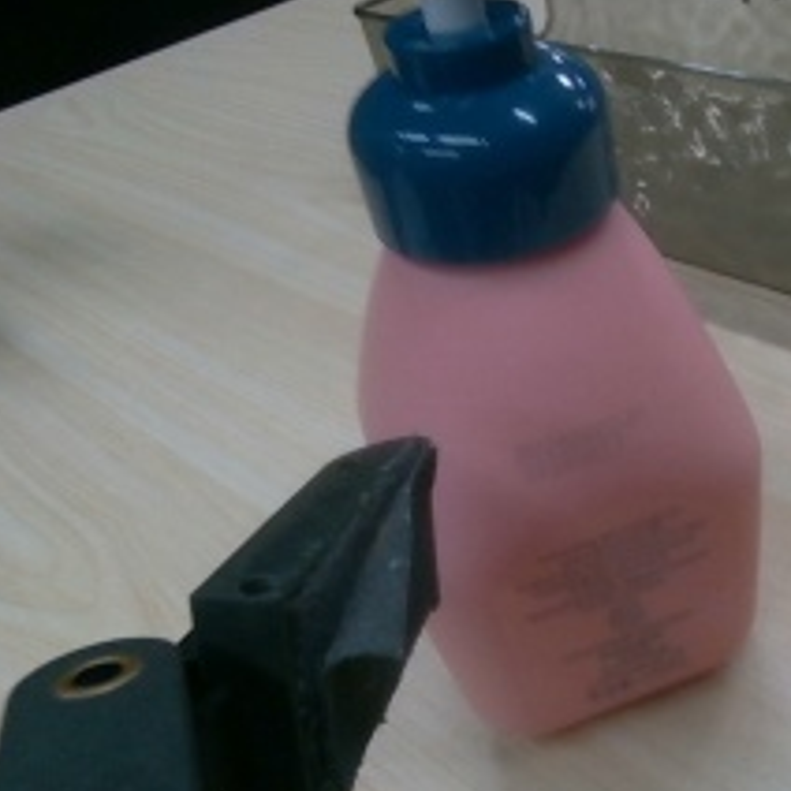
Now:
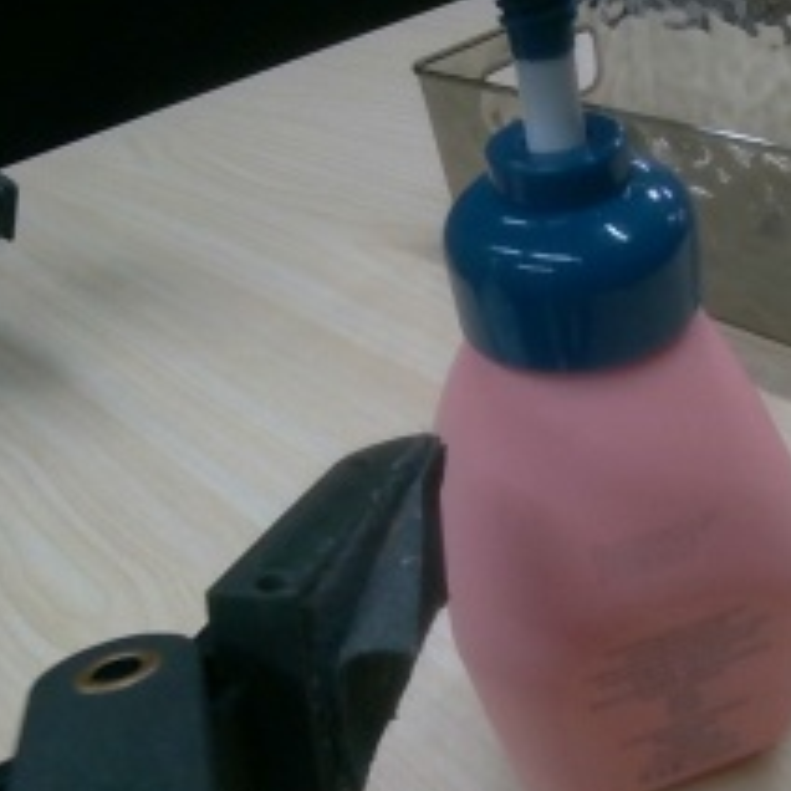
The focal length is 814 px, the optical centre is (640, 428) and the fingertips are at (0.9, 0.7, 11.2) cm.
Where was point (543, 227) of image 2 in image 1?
[448, 111]
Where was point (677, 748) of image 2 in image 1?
[623, 663]
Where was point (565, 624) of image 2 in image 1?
[493, 530]
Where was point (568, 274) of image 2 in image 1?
[476, 159]
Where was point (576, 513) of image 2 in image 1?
[496, 410]
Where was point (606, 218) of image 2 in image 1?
[512, 101]
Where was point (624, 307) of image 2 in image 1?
[535, 195]
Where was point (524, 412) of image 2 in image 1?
[437, 308]
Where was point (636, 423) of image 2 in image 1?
[553, 317]
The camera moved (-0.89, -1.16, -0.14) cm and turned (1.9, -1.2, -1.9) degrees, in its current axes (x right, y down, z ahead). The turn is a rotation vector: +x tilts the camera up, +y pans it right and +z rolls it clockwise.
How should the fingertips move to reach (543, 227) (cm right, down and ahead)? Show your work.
Same point in image 1: (448, 111)
Lens distortion: small
Corrected for the turn = (448, 111) rotated by (-1.9, 1.2, 1.9) degrees = (478, 137)
Parallax in y = 137 - 227 = -90 px
Pixels from centre = 137 - 428 = -291 px
Depth = (focal length * move down - pixels from centre * move ahead) / parallax = (814 * (-1.16) - (-291) * (-0.14)) / (-90) = (-944.24 - 40.74) / (-90) = -984.98 / (-90) = 10.9 cm
Right of the camera = (x - centre x) * depth / focal length = (543 - 640) * 10.9 / 814 = -1.3 cm
Down from the camera = (y - centre y) * depth / focal length = (227 - 428) * 10.9 / 814 = -2.7 cm
From the fingertips = (right, down, depth) - fingertips = (-1.3, -2.7, 10.9) - (0.9, 0.7, 11.2) = (-2.2, -3.4, -0.3) cm
Between the fingers? no
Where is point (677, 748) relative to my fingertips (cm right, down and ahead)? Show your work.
Same point in image 1: (623, 663)
Lens distortion: small
Corrected for the turn = (623, 663) rotated by (-1.9, 1.2, 1.9) degrees = (632, 692)
Parallax in y = 692 - 748 = -56 px
Pixels from centre = 692 - 428 = 264 px
Depth = (focal length * move down - pixels from centre * move ahead) / parallax = (814 * (-1.16) - 264 * (-0.14)) / (-56) = (-944.24 - (-36.96)) / (-56) = -907.28 / (-56) = 16.2 cm
Right of the camera = (x - centre x) * depth / focal length = (677 - 640) * 16.2 / 814 = 0.7 cm
Down from the camera = (y - centre y) * depth / focal length = (748 - 428) * 16.2 / 814 = 6.4 cm
From the fingertips = (right, down, depth) - fingertips = (0.7, 6.4, 16.2) - (0.9, 0.7, 11.2) = (-0.2, 5.7, 5.0) cm
Between the fingers? no
